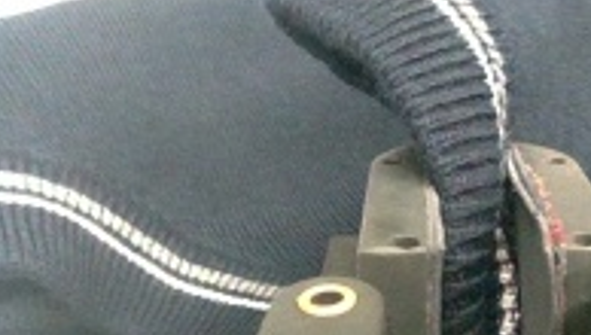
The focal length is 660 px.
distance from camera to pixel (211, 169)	16.1cm
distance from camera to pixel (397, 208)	9.2cm
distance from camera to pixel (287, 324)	7.3cm
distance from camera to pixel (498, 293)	9.7cm
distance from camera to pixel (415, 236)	8.4cm
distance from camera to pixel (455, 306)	9.7cm
